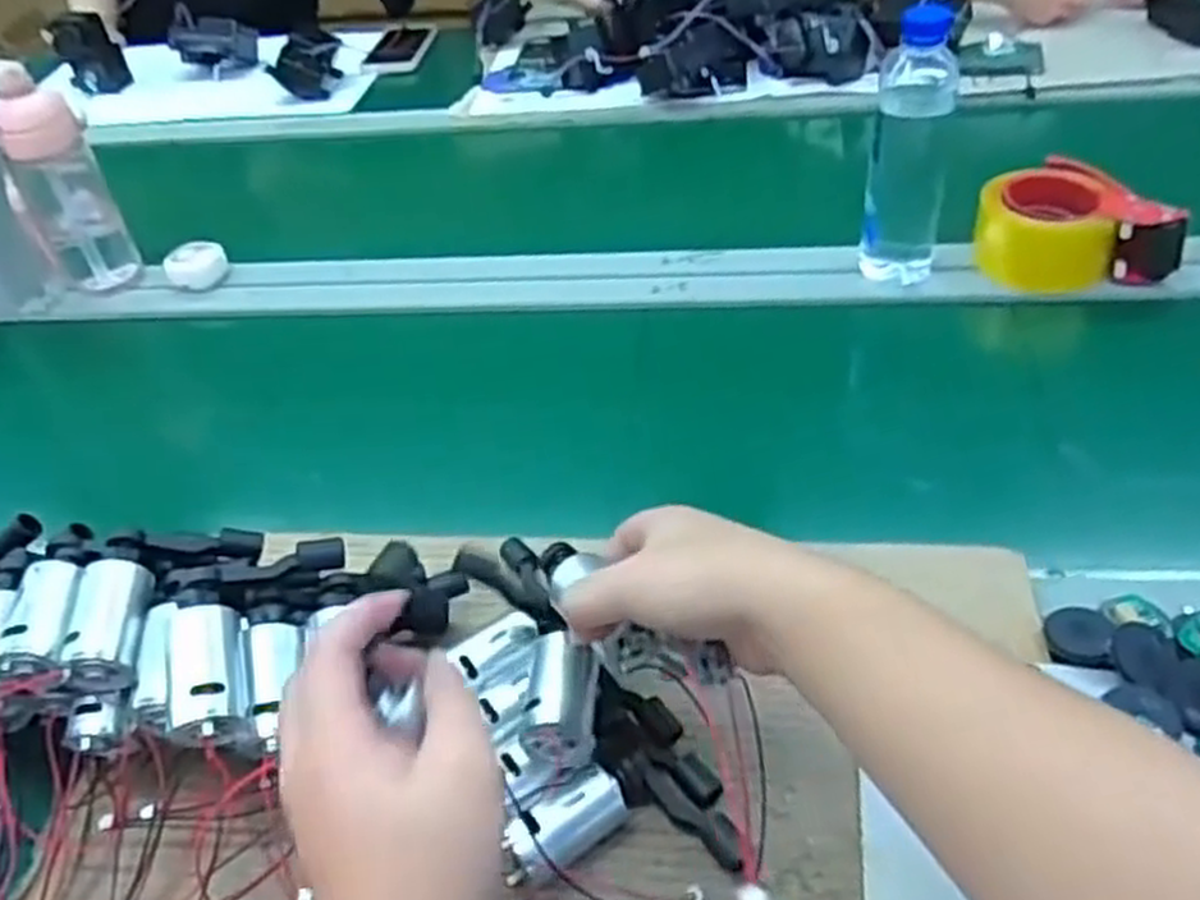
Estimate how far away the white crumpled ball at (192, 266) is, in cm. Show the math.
Endpoints: (162, 266), (230, 266)
Actual size ≈ 6.5 cm
Size in the image = 230 - 162 = 68 px
Focal length ≈ 980 px
Distance from the camera = focal length · actual size / size in the image = 980 · 6.5 / 68 = 93.7 cm
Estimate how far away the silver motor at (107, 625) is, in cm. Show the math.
Endpoints: (120, 558), (89, 692)
Actual size ≈ 7.1 cm
Size in the image = √((120 - 89)² + (692 - 558)²) = 138 px
Distance from the camera = focal length · actual size / size in the image = 980 · 7.1 / 138 = 50.4 cm
